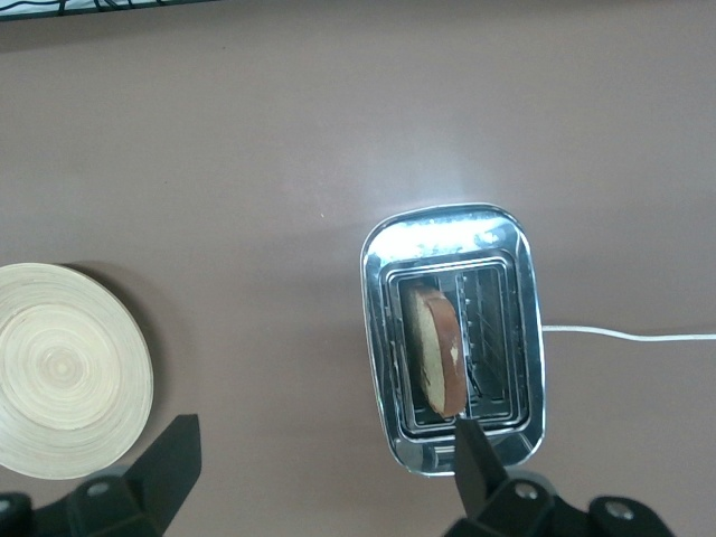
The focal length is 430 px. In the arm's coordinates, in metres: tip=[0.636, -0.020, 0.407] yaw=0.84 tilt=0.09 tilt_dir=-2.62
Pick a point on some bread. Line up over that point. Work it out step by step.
Bread: at (431, 324)
Where the gripper would land: (367, 313)
Offset right in the image: about 0.054 m
Offset up in the image: about -0.002 m
Image right, in the arm's axes = (cos(yaw), sin(yaw)) = (cos(0.84), sin(0.84)) = (0.667, 0.745)
Image up, in the arm's axes = (-sin(yaw), cos(yaw)) = (-0.745, 0.667)
Move = offset right * image right + offset up * image up = 0.054 * (0.667, 0.745) + (-0.002) * (-0.745, 0.667) = (0.038, 0.039) m
Target = tip + move = (0.636, -0.020) + (0.038, 0.039) = (0.674, 0.019) m
Distance to move = sqrt(0.038^2 + 0.039^2) = 0.054 m
Lined up already (within 0.02 m)? 0.054 >= 0.02, so no
